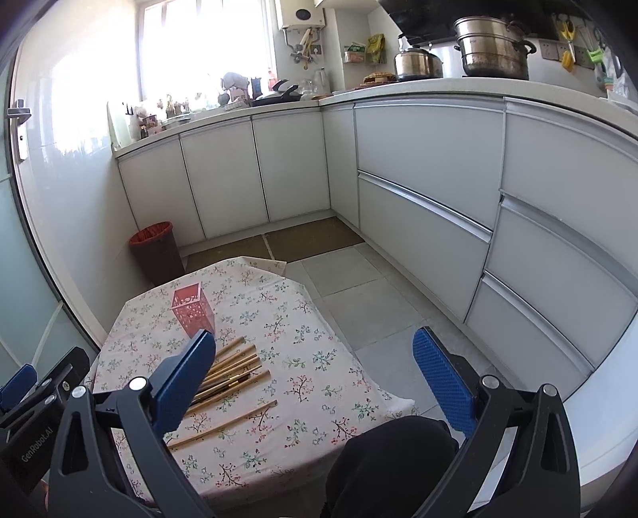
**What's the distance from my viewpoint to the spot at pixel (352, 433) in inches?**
~12.4 inches

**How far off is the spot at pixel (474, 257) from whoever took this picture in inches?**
~22.5 inches

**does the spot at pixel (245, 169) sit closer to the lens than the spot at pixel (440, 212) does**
No

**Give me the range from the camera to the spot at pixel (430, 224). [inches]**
~28.6 inches

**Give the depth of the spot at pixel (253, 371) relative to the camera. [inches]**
~17.2 inches

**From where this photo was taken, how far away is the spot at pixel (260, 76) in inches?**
~57.0 inches

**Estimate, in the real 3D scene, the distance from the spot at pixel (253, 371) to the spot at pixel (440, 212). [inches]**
~25.9 inches

